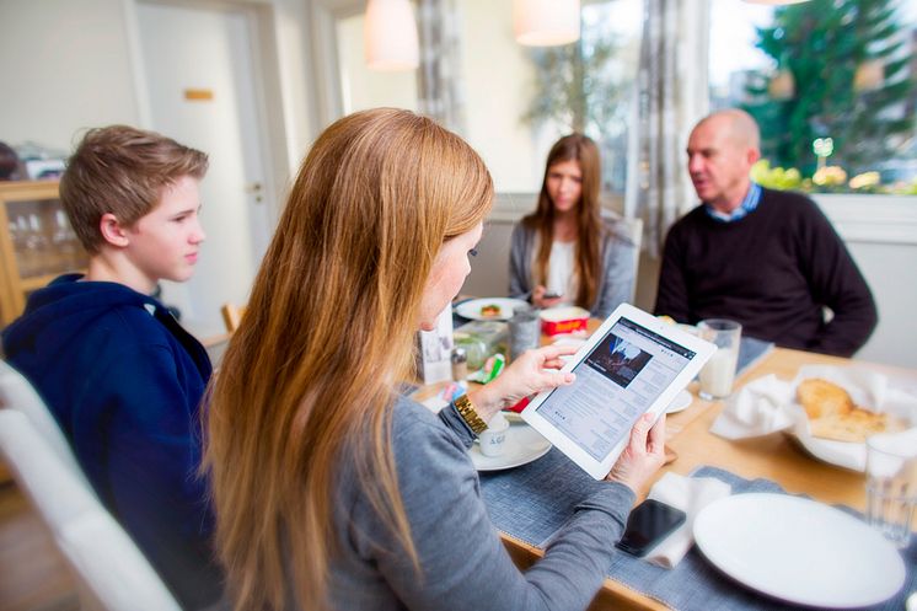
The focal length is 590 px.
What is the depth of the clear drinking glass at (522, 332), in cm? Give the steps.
Opposite edges: (524, 305), (525, 352)
Actual size ≈ 11.6 cm
Size in pixels = √((525 − 524)² + (352 − 305)²) = 47 px
Depth = focal length × actual size / size in pixels = 590 × 11.6 / 47 = 145.6 cm
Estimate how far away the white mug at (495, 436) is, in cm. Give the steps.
Opposite edges: (507, 419), (481, 454)
Actual size ≈ 7.4 cm
Size in pixels = √((507 − 481)² + (454 − 419)²) = 44 px
Depth = focal length × actual size / size in pixels = 590 × 7.4 / 44 = 99.2 cm
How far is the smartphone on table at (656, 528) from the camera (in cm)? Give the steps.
Opposite edges: (621, 550), (672, 506)
Actual size ≈ 9.2 cm
Size in pixels = √((672 − 621)² + (550 − 506)²) = 67 px
Depth = focal length × actual size / size in pixels = 590 × 9.2 / 67 = 81.0 cm
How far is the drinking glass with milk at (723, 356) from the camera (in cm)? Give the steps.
Opposite edges: (718, 318), (718, 400)
Actual size ≈ 17.1 cm
Size in pixels = 400 − 318 = 82 px
Depth = focal length × actual size / size in pixels = 590 × 17.1 / 82 = 123.0 cm
